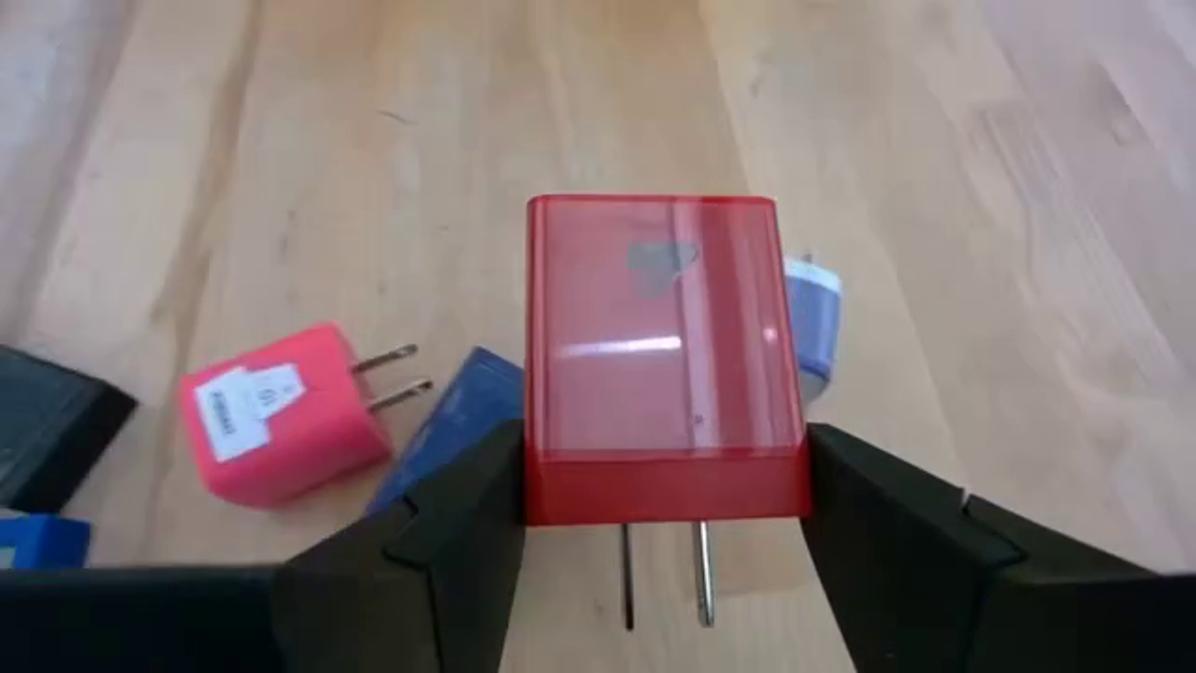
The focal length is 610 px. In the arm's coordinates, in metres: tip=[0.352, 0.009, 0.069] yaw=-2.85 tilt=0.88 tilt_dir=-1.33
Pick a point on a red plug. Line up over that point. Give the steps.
Red plug: at (664, 346)
Where the gripper would land: (660, 442)
Error right in the picture ≈ -0.002 m
Error up in the picture ≈ 0.009 m
Picture right, in the arm's axes = (cos(yaw), sin(yaw)) = (cos(-2.85), sin(-2.85)) = (-0.958, -0.287)
Picture up, in the arm's axes = (-sin(yaw), cos(yaw)) = (0.287, -0.958)
Move = error right × picture right + error up × picture up = -0.002 × (-0.958, -0.287) + 0.009 × (0.287, -0.958) = (0.004, -0.008) m
Target = tip + move = (0.352, 0.009) + (0.004, -0.008) = (0.356, 0.001) m
Length of the move = √(0.004² + (-0.008)²) = 0.009 m
Lined up to begin with (within 0.02 m)? 0.009 < 0.02, so yes
